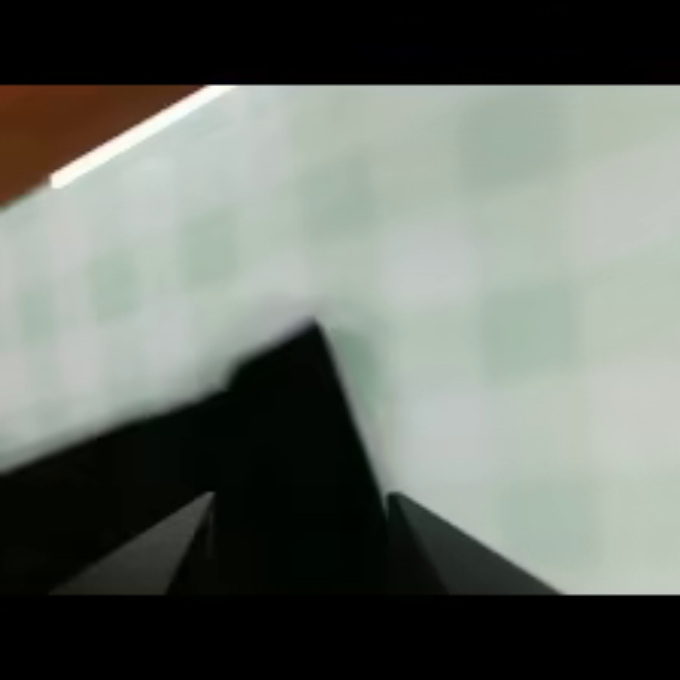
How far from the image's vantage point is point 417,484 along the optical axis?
1.015 ft

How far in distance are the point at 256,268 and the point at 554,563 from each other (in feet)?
0.626

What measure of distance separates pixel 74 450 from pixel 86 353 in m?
0.063

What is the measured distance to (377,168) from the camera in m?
0.305

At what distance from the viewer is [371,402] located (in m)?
0.314

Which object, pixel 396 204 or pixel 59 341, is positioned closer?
pixel 396 204

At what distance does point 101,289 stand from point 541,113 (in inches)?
10.35

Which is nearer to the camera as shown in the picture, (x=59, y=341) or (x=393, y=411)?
(x=393, y=411)

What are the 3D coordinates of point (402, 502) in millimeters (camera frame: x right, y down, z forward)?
(28, 33, 185)

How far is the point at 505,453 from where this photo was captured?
28.3cm

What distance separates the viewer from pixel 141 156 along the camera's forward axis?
0.393 meters

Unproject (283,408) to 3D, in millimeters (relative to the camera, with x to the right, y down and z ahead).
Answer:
(-6, 15, 345)

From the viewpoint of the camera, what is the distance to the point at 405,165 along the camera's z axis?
0.297 meters

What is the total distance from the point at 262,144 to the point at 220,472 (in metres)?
0.170

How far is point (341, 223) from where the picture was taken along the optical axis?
0.317m

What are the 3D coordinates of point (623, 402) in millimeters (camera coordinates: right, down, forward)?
(119, 9, 253)

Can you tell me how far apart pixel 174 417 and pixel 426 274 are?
16.9 centimetres

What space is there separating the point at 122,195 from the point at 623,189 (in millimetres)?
270

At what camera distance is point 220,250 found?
14.22 inches

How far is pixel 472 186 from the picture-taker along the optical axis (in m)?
0.280

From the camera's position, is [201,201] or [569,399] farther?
[201,201]
